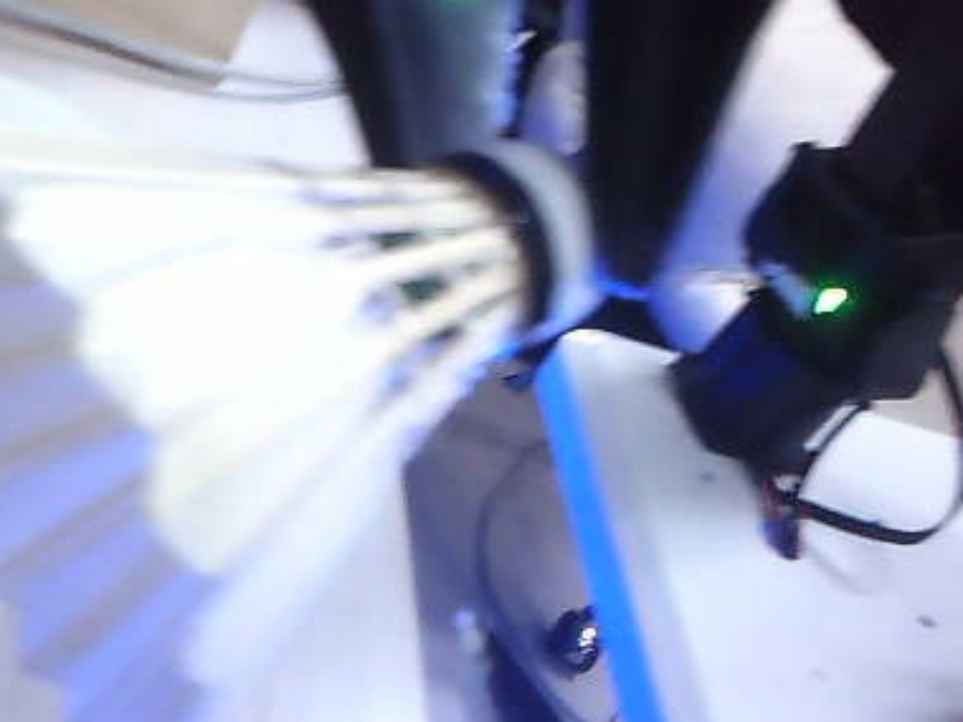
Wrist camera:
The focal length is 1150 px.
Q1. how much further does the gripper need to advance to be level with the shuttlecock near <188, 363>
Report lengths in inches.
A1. 0.6 in or so.

